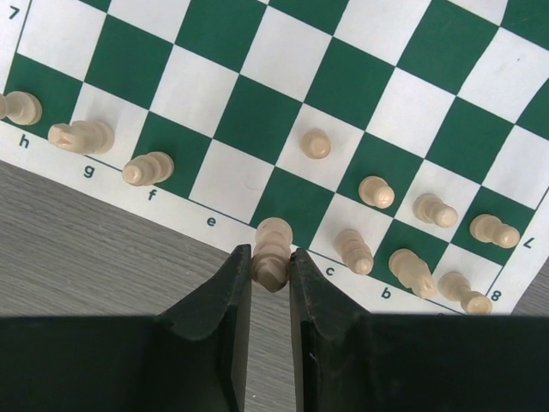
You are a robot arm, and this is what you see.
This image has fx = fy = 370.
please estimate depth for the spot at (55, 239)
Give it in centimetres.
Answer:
21.4 centimetres
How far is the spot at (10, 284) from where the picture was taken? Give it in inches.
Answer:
8.7 inches
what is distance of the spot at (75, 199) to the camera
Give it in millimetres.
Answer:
210 millimetres
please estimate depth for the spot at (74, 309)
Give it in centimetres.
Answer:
22.3 centimetres
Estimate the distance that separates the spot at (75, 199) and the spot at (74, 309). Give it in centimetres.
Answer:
6.8 centimetres
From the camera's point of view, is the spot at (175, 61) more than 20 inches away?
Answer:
No
